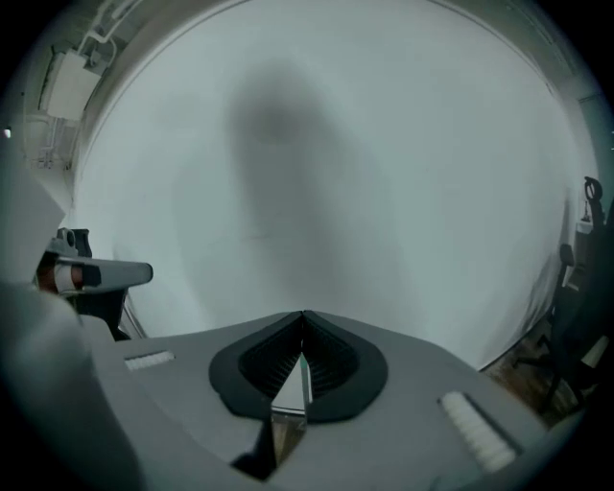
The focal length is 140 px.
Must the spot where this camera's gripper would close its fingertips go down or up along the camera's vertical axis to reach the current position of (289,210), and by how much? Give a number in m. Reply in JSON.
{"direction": "up", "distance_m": 0.121}

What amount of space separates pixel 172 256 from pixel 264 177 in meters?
0.404

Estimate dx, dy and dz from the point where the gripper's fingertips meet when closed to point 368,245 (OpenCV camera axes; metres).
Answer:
(0.137, -0.047, 0.182)

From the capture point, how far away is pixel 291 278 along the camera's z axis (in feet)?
1.080

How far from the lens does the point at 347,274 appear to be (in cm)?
30.9

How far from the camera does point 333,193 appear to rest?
27.6 centimetres

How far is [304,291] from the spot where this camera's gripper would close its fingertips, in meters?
0.233

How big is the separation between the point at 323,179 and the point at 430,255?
0.968ft

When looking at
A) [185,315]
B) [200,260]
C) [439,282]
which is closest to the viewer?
[439,282]

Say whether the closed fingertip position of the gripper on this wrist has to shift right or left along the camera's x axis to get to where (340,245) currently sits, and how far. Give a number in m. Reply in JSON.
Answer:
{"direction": "right", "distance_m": 0.077}

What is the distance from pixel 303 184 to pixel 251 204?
12.1 centimetres

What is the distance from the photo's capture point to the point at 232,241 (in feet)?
1.074

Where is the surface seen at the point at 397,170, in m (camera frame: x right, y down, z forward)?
(0.185, -0.149, 0.249)

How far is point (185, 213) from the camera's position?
32.9 cm

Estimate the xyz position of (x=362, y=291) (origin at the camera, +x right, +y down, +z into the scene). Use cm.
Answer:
(12.8, 11.0, 31.3)

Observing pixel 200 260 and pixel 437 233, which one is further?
pixel 200 260

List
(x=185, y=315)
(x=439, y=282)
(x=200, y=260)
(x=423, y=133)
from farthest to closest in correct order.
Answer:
(x=185, y=315)
(x=200, y=260)
(x=439, y=282)
(x=423, y=133)

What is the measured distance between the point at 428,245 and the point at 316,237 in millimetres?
257

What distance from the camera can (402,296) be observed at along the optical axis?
30.5 cm

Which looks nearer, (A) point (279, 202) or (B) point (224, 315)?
(A) point (279, 202)

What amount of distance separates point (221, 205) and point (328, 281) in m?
0.308

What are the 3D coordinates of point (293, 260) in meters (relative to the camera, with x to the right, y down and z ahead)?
(-0.030, 0.038, 0.318)

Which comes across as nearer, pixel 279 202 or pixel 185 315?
pixel 279 202

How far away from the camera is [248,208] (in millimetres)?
304

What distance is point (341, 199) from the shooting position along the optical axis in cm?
27.7

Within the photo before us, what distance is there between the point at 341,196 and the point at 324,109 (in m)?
0.192

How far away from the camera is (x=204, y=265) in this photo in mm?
358
